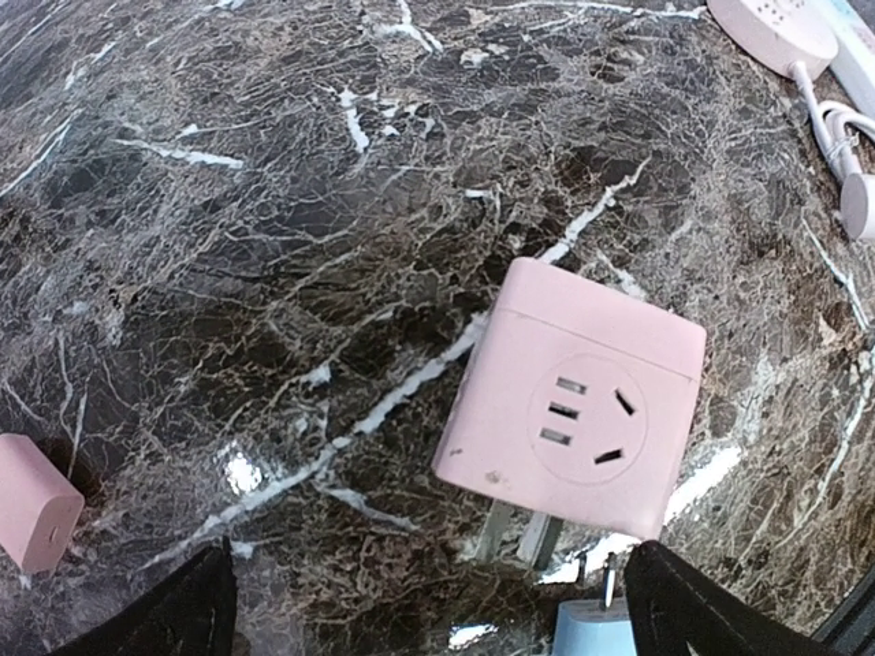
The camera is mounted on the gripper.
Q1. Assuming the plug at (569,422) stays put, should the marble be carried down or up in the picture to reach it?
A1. down

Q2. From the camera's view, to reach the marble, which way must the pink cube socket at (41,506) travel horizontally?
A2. right

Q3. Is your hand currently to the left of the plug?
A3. yes

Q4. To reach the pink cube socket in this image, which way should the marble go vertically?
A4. down

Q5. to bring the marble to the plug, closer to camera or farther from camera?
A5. closer

